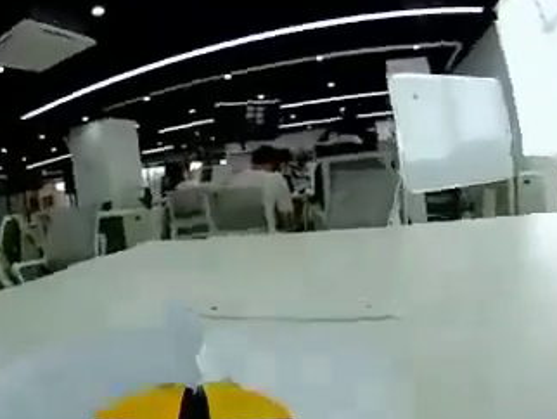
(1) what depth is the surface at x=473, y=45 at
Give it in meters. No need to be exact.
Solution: 4.59 m
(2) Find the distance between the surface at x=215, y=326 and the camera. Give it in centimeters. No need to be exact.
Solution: 40 cm
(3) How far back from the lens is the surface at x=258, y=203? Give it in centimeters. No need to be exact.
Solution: 236 cm
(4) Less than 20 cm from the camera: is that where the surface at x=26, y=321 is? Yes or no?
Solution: no
